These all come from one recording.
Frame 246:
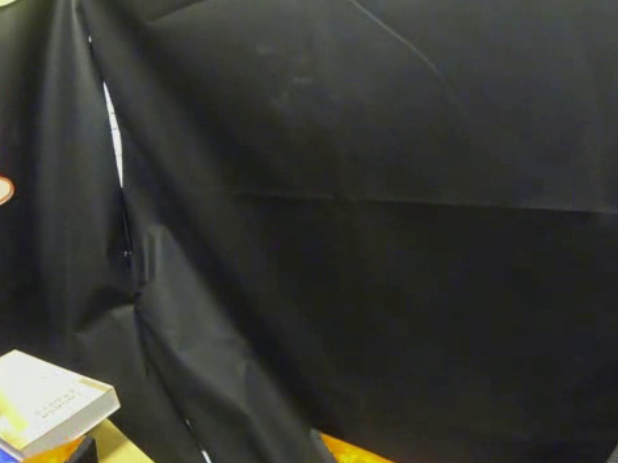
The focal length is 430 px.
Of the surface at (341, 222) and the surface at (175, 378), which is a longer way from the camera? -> It's the surface at (175, 378).
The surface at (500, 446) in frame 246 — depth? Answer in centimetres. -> Roughly 50.2 centimeters from the viewpoint.
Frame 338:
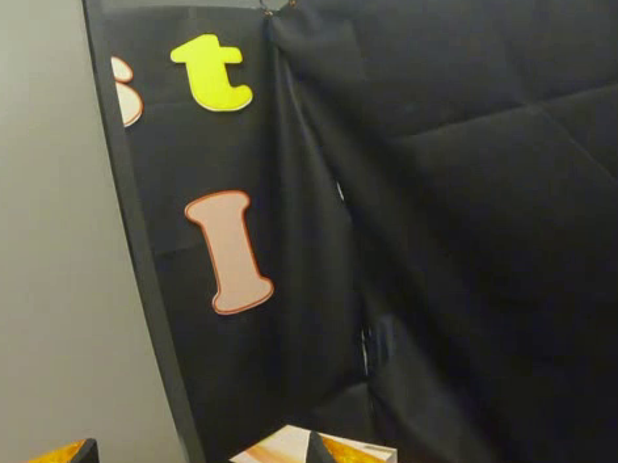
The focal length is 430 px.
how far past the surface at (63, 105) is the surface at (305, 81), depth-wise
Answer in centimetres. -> Depth difference is 84.0 centimeters.
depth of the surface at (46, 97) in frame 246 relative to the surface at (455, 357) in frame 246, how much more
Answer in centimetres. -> The surface at (46, 97) in frame 246 is 24.8 centimeters farther back.
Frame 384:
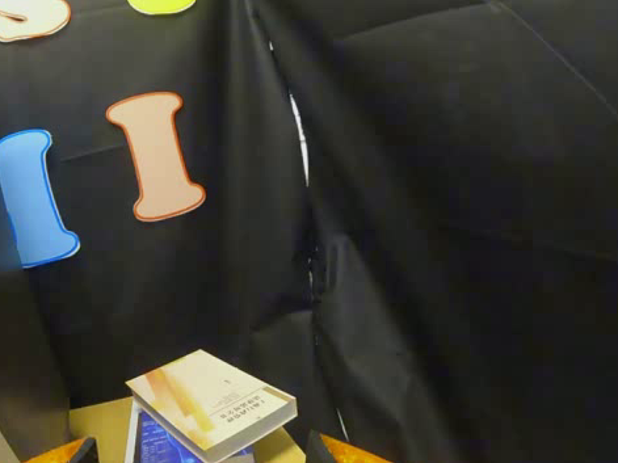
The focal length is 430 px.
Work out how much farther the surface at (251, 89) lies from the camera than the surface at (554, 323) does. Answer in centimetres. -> About 43.8 centimeters.
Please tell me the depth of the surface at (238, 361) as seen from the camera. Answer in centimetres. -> Somewhere near 100.8 centimeters.
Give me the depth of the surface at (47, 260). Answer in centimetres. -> Estimated at 68.8 centimeters.
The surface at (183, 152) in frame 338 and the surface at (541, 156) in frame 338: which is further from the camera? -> the surface at (183, 152) in frame 338
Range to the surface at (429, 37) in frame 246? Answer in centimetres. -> About 44.5 centimeters.
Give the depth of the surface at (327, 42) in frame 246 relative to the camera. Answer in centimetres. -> Close to 51.4 centimeters.
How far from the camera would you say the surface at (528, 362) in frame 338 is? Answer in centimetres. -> It's about 74.1 centimeters away.
